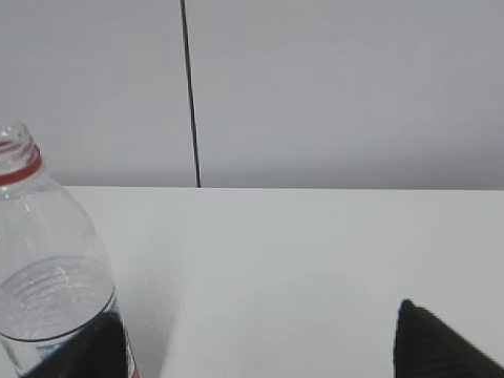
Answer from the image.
How far forward until the jaws are level with the bottle located at x=44, y=277?
Answer: 119 mm.
The bottle located at x=44, y=277, left or right of the fingertips, and how much?
Answer: Left by 101 mm.
